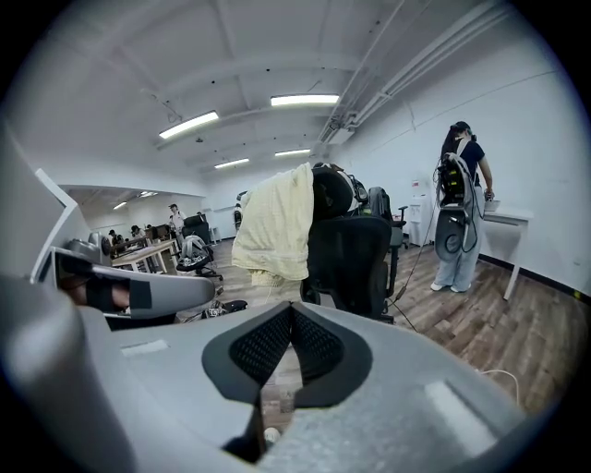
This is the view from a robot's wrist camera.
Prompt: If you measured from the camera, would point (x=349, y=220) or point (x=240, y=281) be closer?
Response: point (x=349, y=220)

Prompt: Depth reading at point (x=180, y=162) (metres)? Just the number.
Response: 3.47

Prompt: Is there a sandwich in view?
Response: no

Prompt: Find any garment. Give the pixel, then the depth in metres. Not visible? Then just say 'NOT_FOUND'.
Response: (x=278, y=226), 0.23 m

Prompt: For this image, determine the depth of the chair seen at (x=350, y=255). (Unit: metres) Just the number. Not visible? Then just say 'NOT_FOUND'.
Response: 0.42

